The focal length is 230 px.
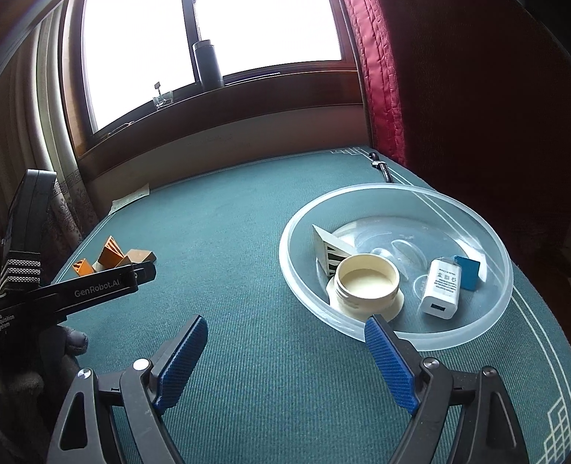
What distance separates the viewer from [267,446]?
92mm

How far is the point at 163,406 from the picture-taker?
0.163 ft

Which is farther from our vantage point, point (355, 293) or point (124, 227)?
point (124, 227)

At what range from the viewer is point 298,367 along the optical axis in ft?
0.46

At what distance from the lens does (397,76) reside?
0.34 metres

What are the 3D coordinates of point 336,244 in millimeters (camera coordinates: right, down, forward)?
(45, 10, 197)

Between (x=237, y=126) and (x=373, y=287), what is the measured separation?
602 mm

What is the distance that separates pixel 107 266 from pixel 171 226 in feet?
0.46

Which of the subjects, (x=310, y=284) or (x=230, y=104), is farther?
(x=230, y=104)

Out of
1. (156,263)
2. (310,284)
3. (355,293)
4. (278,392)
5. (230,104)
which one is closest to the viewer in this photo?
(278,392)

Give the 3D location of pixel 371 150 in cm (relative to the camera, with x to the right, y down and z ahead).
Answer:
(22.7, -22.2, 54.9)

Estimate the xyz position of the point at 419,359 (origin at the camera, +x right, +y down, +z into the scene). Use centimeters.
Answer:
(5.1, 4.7, 6.6)

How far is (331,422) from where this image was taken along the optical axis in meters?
0.10

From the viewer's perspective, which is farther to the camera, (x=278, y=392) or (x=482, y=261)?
(x=482, y=261)

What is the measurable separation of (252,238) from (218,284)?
3.18 inches

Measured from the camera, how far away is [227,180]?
0.51 meters

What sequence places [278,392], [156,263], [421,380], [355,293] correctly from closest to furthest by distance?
[421,380]
[278,392]
[355,293]
[156,263]

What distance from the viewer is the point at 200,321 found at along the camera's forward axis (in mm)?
99

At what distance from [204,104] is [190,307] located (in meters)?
0.60

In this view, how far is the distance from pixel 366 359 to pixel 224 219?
0.28 meters

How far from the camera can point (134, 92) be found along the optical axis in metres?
0.60

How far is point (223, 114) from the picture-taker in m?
0.59

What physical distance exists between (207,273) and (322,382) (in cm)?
17.1
